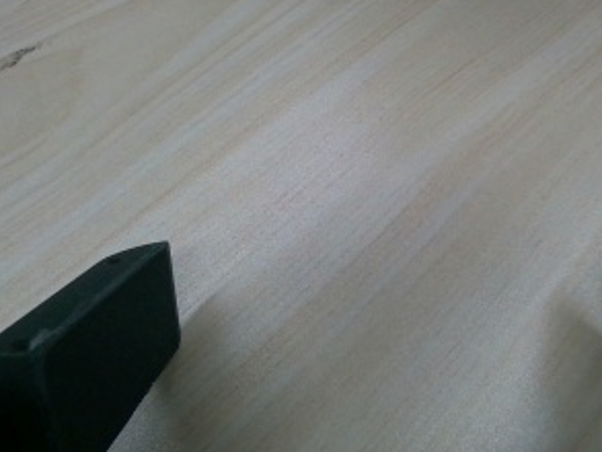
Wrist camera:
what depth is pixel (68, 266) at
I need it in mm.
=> Its depth is about 112 millimeters.
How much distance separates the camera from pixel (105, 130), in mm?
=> About 130 millimeters from the camera.
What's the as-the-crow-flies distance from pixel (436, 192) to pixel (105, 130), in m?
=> Roughly 0.092 meters in a straight line.
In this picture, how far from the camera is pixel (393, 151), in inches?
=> It's 4.7 inches away.
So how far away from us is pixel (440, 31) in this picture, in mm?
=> Roughly 137 millimeters from the viewpoint.
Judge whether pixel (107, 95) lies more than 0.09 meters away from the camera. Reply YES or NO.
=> YES
